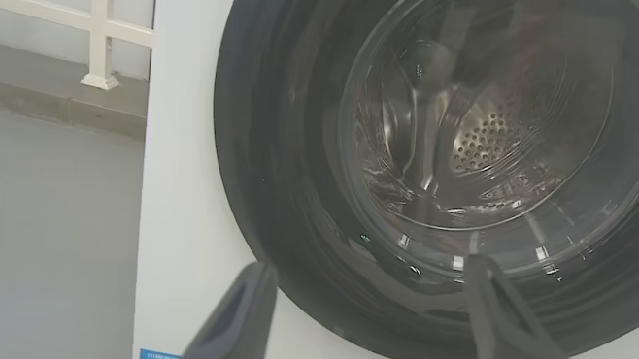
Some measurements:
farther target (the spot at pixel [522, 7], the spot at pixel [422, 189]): the spot at pixel [422, 189]
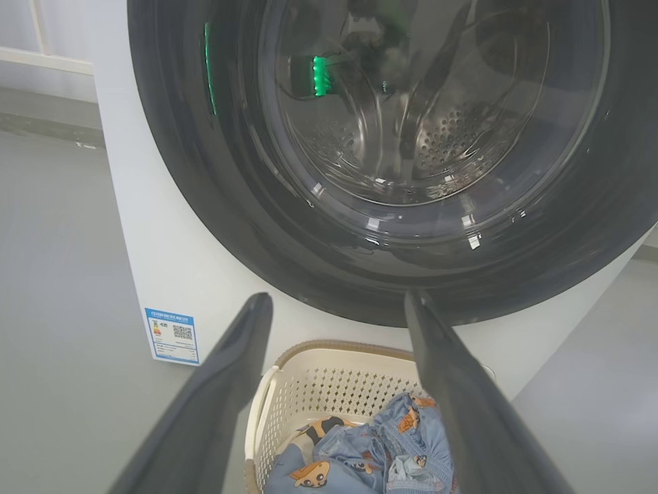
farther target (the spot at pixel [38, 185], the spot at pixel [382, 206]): the spot at pixel [38, 185]
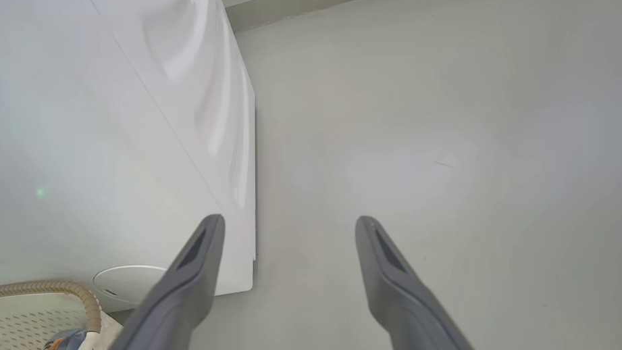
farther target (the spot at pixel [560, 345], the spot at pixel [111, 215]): the spot at pixel [560, 345]
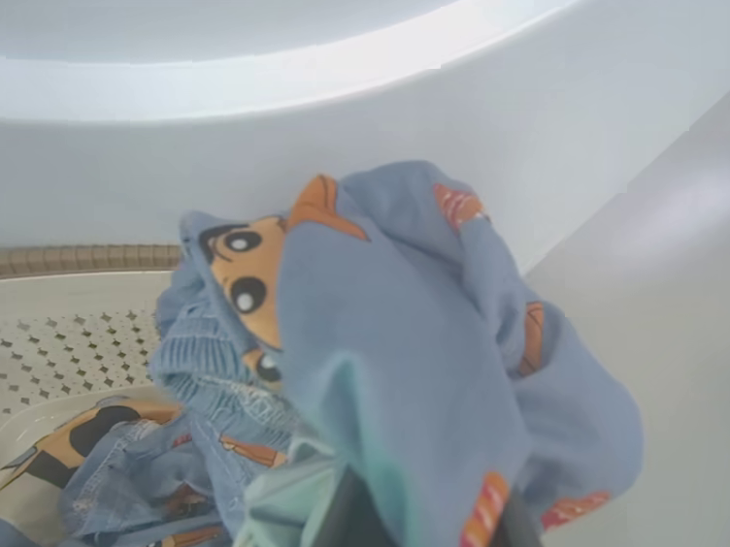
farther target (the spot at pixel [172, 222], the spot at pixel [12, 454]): the spot at pixel [12, 454]
